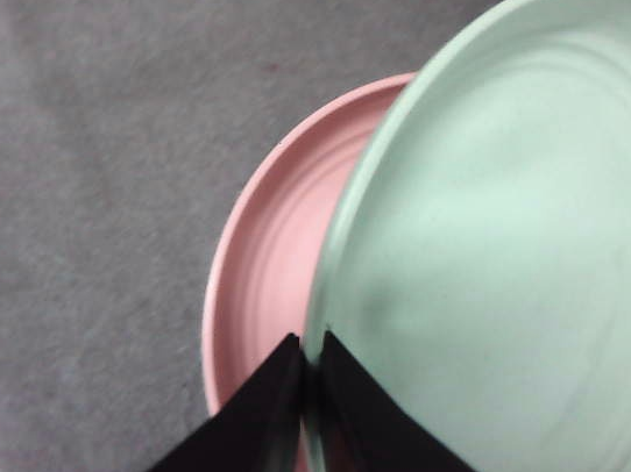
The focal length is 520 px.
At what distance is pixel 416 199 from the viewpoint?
139 mm

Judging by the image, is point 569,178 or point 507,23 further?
point 569,178

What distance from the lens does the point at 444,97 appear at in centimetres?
12.3

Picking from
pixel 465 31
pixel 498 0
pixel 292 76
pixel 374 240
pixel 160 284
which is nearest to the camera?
pixel 465 31

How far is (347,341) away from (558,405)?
0.08 metres

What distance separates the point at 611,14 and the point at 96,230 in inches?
7.21

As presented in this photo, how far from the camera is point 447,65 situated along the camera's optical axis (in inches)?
4.31

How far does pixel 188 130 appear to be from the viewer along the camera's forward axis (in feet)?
0.71

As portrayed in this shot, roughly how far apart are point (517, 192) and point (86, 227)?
15.5 centimetres

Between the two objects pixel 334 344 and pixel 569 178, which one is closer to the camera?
pixel 334 344

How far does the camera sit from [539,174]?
6.00 inches

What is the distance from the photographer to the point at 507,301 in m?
0.16

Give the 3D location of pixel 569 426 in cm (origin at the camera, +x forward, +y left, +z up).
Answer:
(17.4, -8.3, -6.2)

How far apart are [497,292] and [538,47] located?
6.9 cm

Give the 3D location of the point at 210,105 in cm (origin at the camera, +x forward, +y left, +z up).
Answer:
(22.0, 4.5, 5.5)

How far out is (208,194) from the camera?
0.22 meters

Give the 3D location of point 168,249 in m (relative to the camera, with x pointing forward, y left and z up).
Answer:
(0.209, 0.059, -0.005)

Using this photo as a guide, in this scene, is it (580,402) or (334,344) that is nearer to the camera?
(334,344)

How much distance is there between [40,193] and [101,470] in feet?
0.35

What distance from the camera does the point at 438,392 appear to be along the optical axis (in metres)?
0.15

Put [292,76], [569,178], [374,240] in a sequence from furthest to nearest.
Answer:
[292,76]
[569,178]
[374,240]

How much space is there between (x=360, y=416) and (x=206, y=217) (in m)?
0.14

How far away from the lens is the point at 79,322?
19.7 centimetres
